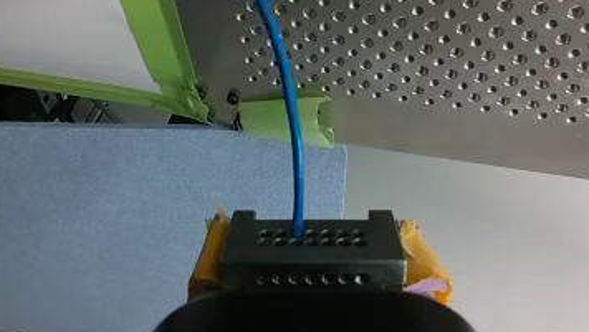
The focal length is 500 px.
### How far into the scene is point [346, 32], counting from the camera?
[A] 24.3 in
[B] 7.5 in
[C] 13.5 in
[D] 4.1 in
C

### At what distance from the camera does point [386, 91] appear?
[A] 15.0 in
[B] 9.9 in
A

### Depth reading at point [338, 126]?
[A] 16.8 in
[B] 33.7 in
A

